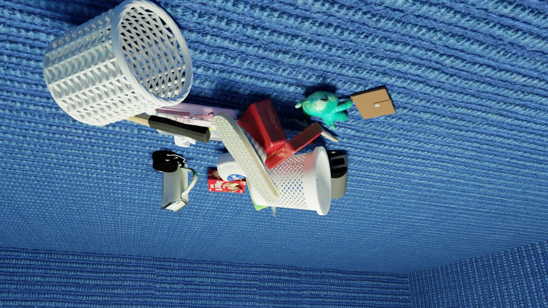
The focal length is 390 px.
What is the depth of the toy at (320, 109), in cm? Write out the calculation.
Edges: (308, 96), (348, 117)
True size across the view: about 11.2 cm
Size in pixels = sqrt((348 - 308)^2 + (117 - 96)^2) = 45 px
Depth = focal length * true size / size in pixels = 390 * 11.2 / 45 = 97.1 cm
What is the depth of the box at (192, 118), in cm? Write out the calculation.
Edges: (158, 108), (236, 119)
True size across the view: about 20.5 cm
Size in pixels = sqrt((236 - 158)^2 + (119 - 108)^2) = 79 px
Depth = focal length * true size / size in pixels = 390 * 20.5 / 79 = 101.2 cm
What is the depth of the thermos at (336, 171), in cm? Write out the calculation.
Edges: (336, 150), (341, 197)
True size across the view: about 16.1 cm
Size in pixels = sqrt((341 - 336)^2 + (197 - 150)^2) = 47 px
Depth = focal length * true size / size in pixels = 390 * 16.1 / 47 = 133.6 cm
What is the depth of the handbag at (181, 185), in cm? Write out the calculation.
Edges: (178, 165), (178, 210)
True size across the view: about 14.8 cm
Size in pixels = 210 - 165 = 45 px
Depth = focal length * true size / size in pixels = 390 * 14.8 / 45 = 128.3 cm
